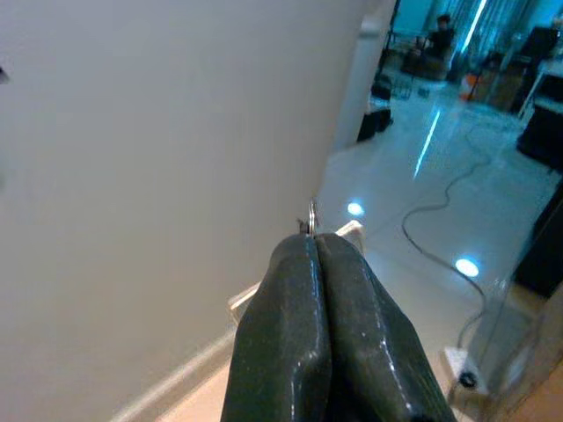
**Estimate the real-world distance between point (224, 77) and point (171, 246). In mm, please. A rough figure will do. Leave out the unit.**
279

**What's the camera depth reading for point (287, 244) in mm? A rough figure will do. Leave out the unit.**
83

**Point (335, 90) is how far from the camera in mm? A rough figure will do. Leave out the unit.**
772

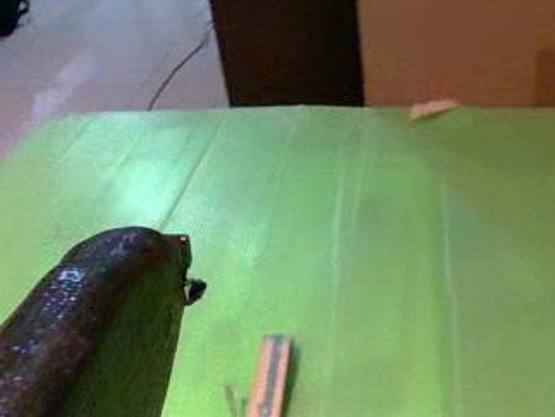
**Estimate the real-world distance between point (413, 338) and point (210, 383). In mm, please. A rough figure will do. Leave out the unit.**
104

**What's the camera depth reading for point (475, 407) in mm? A rough figure will do. Leave out the unit.**
315

**Point (182, 265) is how far from the camera in mm? A rough figure will do. Leave out the unit.**
102

